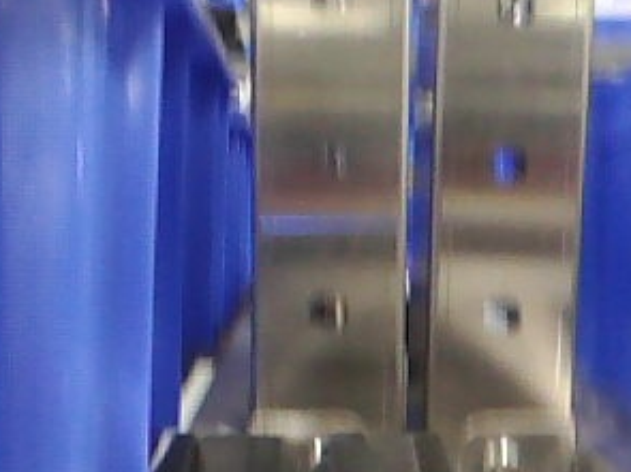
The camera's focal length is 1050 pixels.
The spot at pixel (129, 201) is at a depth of 266 millimeters.
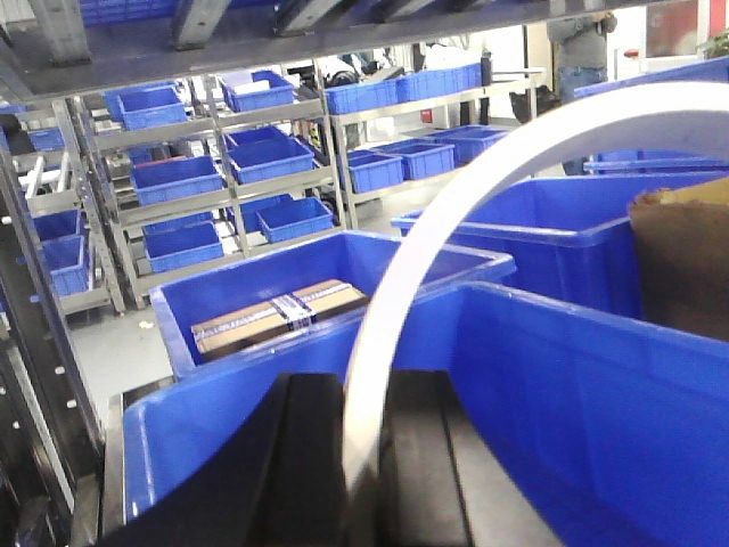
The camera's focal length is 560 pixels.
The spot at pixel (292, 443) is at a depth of 90 millimeters.
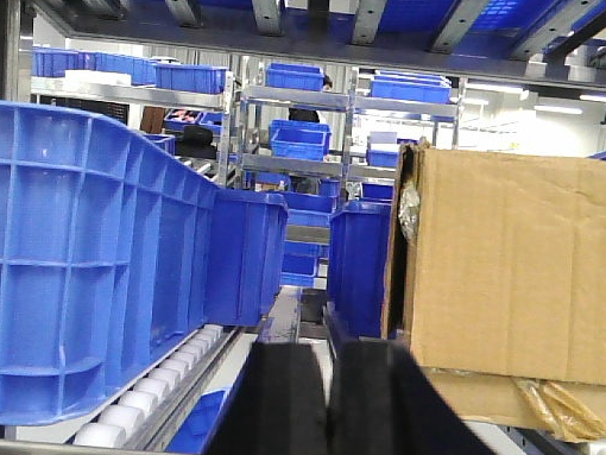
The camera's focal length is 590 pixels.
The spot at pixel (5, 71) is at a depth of 1022 millimeters.
